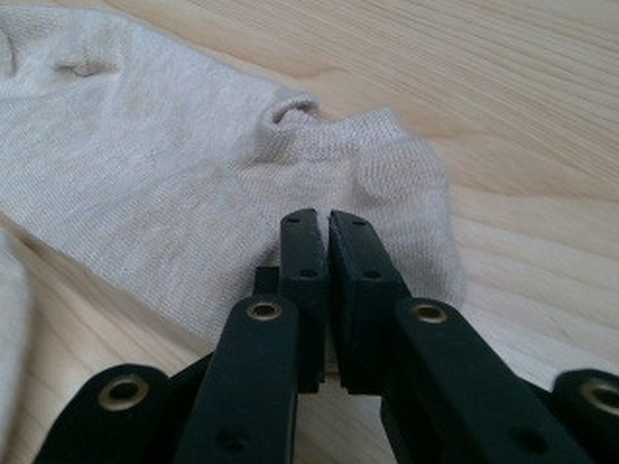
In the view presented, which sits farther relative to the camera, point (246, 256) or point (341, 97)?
point (341, 97)

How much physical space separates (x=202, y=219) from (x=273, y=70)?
75 mm

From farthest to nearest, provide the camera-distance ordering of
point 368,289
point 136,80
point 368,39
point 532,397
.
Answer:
point 368,39 > point 136,80 > point 368,289 > point 532,397

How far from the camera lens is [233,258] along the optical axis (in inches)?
3.87

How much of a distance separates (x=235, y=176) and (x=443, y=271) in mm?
57

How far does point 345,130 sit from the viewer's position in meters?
0.119

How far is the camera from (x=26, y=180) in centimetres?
10.5

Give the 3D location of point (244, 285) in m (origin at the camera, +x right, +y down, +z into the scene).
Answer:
(-0.015, 0.012, 0.094)

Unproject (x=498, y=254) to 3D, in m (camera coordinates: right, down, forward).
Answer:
(0.053, 0.006, 0.120)

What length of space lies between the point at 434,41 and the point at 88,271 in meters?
0.145

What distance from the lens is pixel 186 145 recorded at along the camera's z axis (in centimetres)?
11.7

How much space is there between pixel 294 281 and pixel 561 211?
95 millimetres

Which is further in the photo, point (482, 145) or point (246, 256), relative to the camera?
point (482, 145)

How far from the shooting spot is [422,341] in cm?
6.4

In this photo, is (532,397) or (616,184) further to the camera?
(616,184)

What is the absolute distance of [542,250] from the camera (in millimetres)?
122

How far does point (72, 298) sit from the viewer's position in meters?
0.106

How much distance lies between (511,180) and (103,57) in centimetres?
13.8

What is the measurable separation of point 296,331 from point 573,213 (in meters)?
0.104

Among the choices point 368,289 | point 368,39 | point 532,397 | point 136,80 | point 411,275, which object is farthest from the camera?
point 368,39

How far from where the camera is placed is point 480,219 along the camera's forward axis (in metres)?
0.125

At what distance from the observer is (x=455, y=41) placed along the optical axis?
0.163 m

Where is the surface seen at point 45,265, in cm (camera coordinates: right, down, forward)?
(-7.0, 0.9, 10.7)
